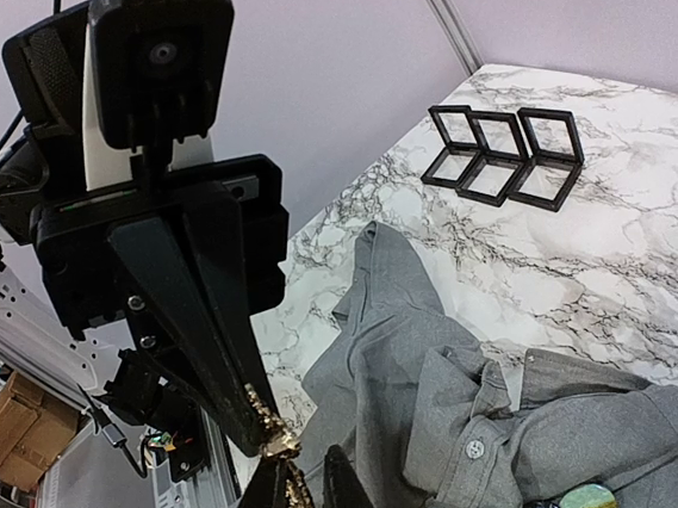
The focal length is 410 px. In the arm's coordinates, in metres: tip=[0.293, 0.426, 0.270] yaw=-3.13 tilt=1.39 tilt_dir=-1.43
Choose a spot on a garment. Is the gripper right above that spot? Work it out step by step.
Garment: at (406, 391)
Going straight down, the gripper lands at: (303, 461)
Error right in the image ≈ -0.043 m, ignoring height (the point only appears right of the landing spot because of the viewpoint)
Error up in the image ≈ 0.145 m
Image right, in the arm's axes = (cos(yaw), sin(yaw)) = (cos(-3.13), sin(-3.13)) = (-1.000, -0.012)
Image up, in the arm's axes = (-sin(yaw), cos(yaw)) = (0.012, -1.000)
Move = error right * image right + error up * image up = -0.043 * (-1.000, -0.012) + 0.145 * (0.012, -1.000) = (0.045, -0.144) m
Goal = tip + move = (0.293, 0.426) + (0.045, -0.144) = (0.338, 0.282) m
Distance to move = sqrt(0.045^2 + (-0.144)^2) = 0.151 m
Lined up (within 0.02 m)? 0.151 >= 0.02, so no
